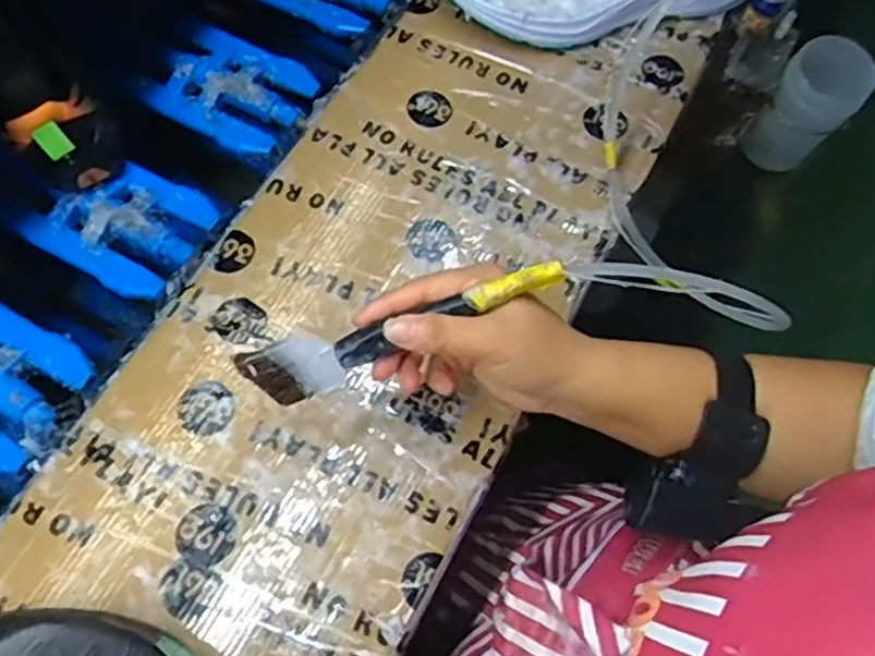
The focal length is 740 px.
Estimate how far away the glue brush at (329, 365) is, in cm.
38.9
